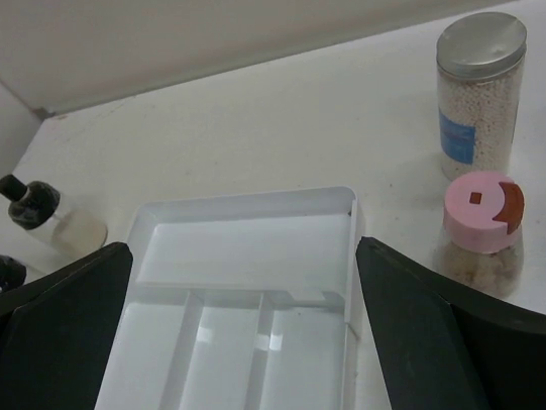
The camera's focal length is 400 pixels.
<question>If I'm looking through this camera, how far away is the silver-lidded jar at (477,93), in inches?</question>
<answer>11.6 in</answer>
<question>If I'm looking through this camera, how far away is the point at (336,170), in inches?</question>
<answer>18.0 in</answer>
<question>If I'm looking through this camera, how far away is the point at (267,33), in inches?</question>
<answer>24.4 in</answer>
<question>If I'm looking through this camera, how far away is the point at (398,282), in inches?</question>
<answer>4.2 in</answer>
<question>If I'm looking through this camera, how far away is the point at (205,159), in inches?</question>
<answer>21.6 in</answer>
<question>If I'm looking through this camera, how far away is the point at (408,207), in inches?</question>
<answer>15.8 in</answer>
